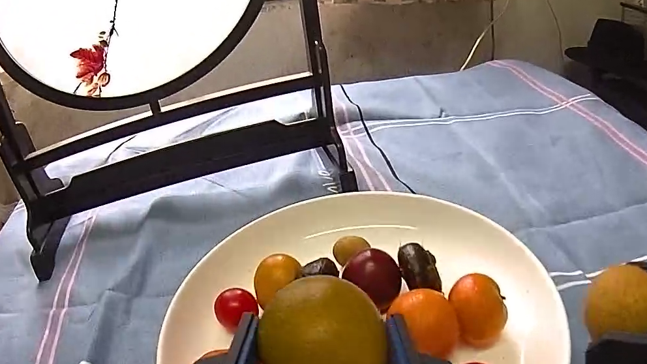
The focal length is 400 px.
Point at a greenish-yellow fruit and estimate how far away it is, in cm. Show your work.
Position in the image: (322, 342)
Opposite edges: (259, 343), (387, 343)
Span in pixels = 387 - 259 = 128 px
Real span ≈ 3.5 cm
Depth = focal length × real span / span in pixels = 400 × 3.5 / 128 = 10.9 cm
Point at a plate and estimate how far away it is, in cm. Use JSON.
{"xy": [536, 293], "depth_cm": 23.1}
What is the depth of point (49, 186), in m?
0.394
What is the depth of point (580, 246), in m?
0.294
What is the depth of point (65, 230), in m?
0.408
